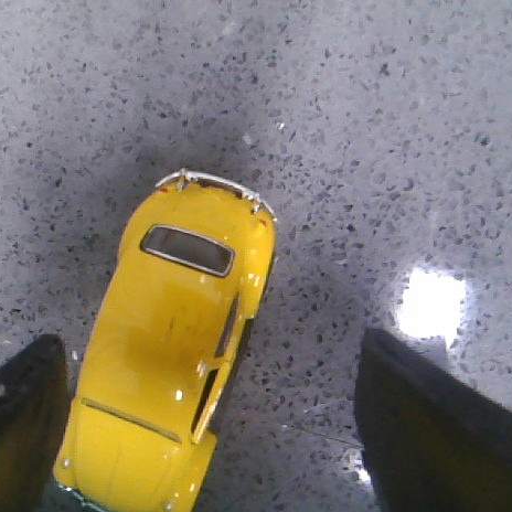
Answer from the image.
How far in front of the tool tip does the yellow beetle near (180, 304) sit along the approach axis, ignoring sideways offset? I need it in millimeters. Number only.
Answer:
28
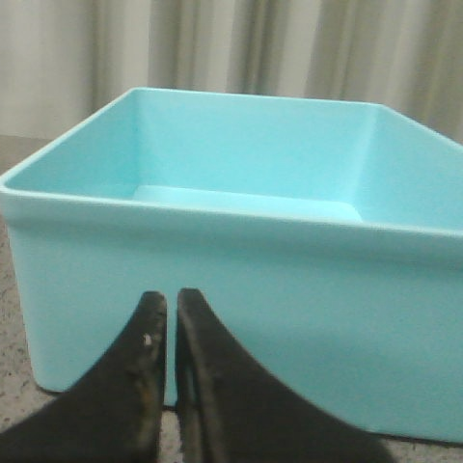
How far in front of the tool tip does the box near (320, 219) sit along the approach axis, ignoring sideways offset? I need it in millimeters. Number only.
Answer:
65
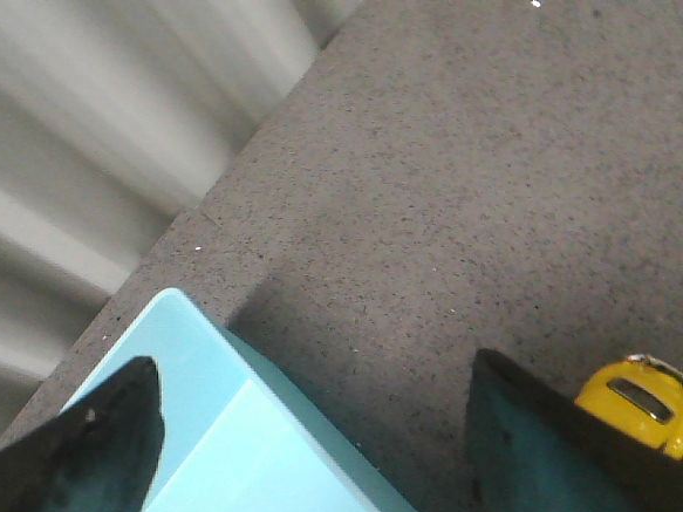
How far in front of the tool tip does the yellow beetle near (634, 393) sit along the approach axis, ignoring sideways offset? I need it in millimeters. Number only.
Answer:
118
